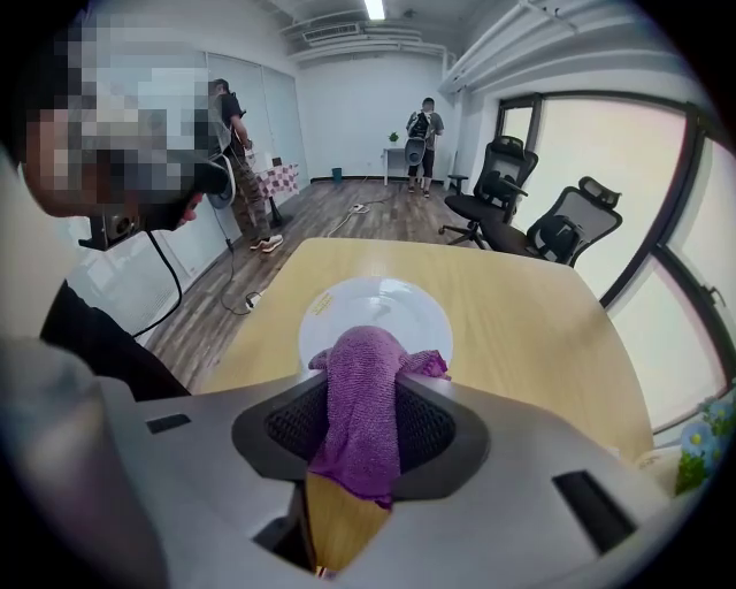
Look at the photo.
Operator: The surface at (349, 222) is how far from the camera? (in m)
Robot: roughly 2.084 meters
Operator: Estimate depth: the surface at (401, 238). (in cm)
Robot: roughly 175.7 centimeters
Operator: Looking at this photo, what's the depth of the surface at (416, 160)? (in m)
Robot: roughly 2.254 meters
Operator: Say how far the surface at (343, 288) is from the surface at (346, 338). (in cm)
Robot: roughly 12.0 centimeters
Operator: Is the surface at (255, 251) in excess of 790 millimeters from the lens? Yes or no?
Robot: yes
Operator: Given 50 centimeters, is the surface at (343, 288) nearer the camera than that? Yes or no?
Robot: yes
